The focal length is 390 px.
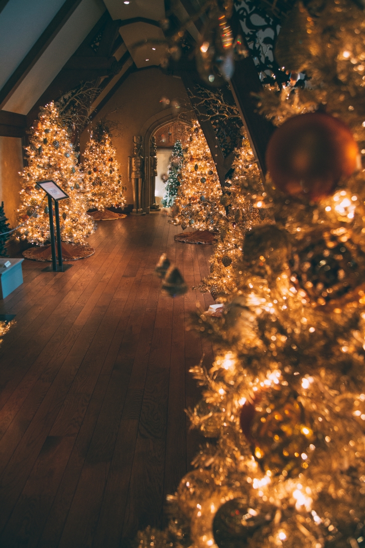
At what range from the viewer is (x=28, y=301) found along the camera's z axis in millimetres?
4418

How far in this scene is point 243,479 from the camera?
1.17 m

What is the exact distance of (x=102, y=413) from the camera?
2533 millimetres

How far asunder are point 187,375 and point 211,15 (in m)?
2.43

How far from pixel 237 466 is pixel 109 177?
372 inches

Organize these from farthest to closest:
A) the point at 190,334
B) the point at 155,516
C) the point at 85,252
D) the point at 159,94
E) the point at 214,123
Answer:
the point at 159,94 → the point at 85,252 → the point at 214,123 → the point at 190,334 → the point at 155,516

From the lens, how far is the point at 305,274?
92cm

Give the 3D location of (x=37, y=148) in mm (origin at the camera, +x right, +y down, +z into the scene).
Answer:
(-2308, -1988, 6270)

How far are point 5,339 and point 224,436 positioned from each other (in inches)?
109

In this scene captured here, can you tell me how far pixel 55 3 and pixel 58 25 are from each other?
0.27m

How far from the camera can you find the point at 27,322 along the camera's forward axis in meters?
3.88

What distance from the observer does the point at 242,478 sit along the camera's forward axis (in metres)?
1.17

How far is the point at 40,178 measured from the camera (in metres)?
6.31

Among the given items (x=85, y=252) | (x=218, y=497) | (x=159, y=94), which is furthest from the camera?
(x=159, y=94)

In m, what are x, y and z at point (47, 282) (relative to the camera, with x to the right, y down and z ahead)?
(-1.76, 0.11, 5.13)

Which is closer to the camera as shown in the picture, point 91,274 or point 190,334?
point 190,334

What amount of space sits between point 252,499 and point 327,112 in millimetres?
1048

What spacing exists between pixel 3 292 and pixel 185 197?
412cm

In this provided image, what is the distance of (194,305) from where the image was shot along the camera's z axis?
4332 mm

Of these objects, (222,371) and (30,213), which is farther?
(30,213)

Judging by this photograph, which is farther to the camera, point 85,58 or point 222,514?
point 85,58

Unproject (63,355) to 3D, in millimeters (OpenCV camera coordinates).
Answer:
(-973, 669, 3244)

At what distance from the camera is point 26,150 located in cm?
656
